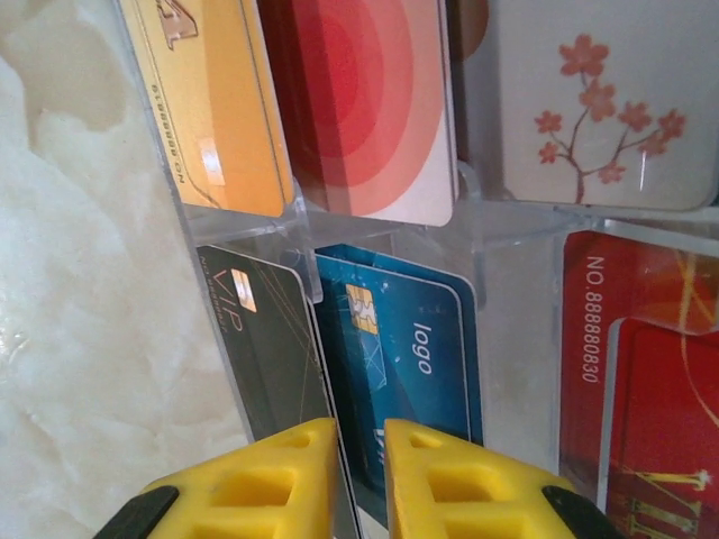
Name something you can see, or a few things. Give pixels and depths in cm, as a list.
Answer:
- blue card (416,337): 8.7 cm
- black VIP card (264,348): 10.9 cm

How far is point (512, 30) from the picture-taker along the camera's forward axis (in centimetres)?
6.2

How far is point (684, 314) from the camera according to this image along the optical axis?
7.1 cm

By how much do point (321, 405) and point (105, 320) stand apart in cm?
7.7

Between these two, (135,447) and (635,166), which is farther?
(135,447)

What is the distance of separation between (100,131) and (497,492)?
125 millimetres

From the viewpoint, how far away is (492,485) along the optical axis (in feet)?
0.227

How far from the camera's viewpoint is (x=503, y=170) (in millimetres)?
70

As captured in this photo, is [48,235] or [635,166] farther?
[48,235]

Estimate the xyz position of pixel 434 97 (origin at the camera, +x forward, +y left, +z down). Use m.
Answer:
(0.065, -0.011, -0.026)

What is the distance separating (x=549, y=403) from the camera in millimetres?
93

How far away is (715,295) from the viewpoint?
0.220ft

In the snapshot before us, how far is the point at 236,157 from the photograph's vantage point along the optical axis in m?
0.090

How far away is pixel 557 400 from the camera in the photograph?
92mm

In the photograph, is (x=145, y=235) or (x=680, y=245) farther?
(x=145, y=235)

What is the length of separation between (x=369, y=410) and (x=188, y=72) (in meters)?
0.085

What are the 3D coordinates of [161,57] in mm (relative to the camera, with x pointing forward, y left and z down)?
(96, 44, -48)

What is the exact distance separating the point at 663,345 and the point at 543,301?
2.1 centimetres
